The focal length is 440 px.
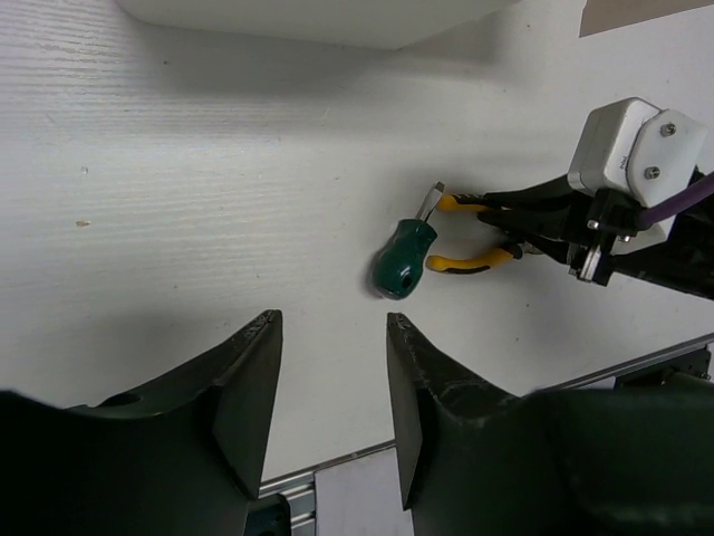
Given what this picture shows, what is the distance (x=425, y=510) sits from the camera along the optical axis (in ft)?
0.285

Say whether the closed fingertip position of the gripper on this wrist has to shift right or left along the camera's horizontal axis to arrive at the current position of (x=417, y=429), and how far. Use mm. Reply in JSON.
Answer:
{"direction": "right", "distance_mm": 20}

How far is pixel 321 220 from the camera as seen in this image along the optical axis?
305 millimetres

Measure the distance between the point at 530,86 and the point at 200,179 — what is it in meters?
0.275

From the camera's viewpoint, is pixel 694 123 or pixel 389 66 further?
pixel 389 66

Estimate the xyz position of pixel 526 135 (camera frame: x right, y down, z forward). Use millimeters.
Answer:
(150, -115, 368)

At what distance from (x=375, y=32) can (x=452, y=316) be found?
0.752 ft

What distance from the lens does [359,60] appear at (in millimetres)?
290

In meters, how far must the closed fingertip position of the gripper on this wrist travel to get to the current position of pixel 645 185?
0.152

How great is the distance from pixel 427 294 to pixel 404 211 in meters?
0.074

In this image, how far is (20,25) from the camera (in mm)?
213

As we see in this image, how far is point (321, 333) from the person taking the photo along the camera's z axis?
1.071 feet

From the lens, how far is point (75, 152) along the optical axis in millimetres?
234

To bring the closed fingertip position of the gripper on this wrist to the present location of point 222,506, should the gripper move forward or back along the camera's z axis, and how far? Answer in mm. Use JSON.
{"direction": "back", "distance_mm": 60}

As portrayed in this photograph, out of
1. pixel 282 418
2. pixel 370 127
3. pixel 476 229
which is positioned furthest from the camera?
pixel 476 229

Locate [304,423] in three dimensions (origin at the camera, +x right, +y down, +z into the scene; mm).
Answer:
(-34, 117, 338)

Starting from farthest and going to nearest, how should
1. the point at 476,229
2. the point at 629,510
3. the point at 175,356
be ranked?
the point at 476,229
the point at 175,356
the point at 629,510

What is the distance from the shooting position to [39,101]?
22.2 cm

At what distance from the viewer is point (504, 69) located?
0.343 metres

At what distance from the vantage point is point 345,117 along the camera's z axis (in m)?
0.295

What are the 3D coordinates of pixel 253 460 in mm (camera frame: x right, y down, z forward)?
(-26, 51, 118)

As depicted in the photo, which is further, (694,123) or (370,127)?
(370,127)

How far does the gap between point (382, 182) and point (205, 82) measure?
13.4 cm

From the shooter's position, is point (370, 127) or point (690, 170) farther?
point (370, 127)

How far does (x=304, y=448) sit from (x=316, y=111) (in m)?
0.251

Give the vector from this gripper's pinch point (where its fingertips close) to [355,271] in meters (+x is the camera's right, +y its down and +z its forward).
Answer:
(0.010, -0.017, 0.177)

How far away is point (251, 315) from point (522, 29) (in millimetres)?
303
